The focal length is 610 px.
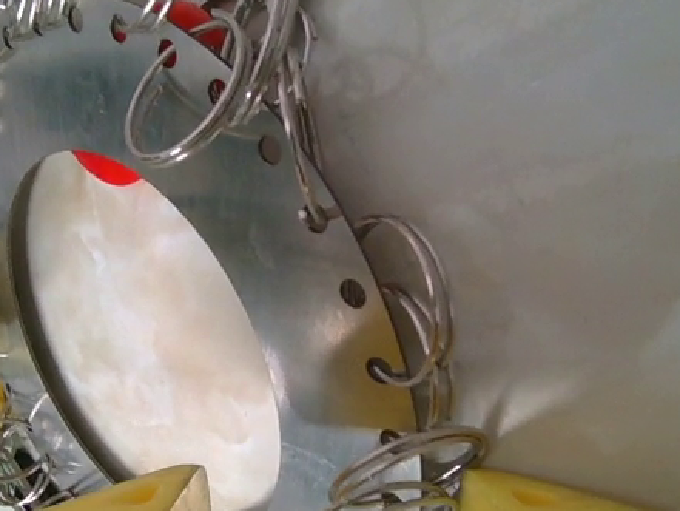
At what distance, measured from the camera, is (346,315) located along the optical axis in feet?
0.294

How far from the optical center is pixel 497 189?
7.6 cm

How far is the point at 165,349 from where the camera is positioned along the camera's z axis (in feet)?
0.417

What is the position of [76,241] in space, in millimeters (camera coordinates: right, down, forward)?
(-59, -3, 136)

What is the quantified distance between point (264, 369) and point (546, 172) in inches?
2.45

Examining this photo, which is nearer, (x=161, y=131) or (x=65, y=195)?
(x=161, y=131)

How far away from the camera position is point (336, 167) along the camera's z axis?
0.294 ft

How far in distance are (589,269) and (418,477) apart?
0.042 metres

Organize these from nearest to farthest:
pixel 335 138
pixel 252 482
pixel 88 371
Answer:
pixel 335 138
pixel 252 482
pixel 88 371

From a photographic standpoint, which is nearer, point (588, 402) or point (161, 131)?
point (588, 402)

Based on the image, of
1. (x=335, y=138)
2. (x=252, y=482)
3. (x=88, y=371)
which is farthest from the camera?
(x=88, y=371)

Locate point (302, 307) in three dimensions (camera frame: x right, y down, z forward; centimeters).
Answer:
(-0.6, 0.8, 9.4)

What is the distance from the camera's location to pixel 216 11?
91 mm

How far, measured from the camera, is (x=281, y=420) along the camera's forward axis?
105 mm

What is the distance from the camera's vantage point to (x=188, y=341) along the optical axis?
122 mm

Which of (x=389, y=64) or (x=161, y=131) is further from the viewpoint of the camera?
(x=161, y=131)

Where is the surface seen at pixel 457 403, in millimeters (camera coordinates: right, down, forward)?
(17, 22, 88)

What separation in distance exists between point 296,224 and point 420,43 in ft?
0.100

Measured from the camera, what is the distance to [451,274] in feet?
0.274

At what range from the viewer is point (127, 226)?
12.3cm

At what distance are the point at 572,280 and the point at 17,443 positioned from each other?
0.571 ft

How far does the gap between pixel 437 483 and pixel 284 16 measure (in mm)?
72
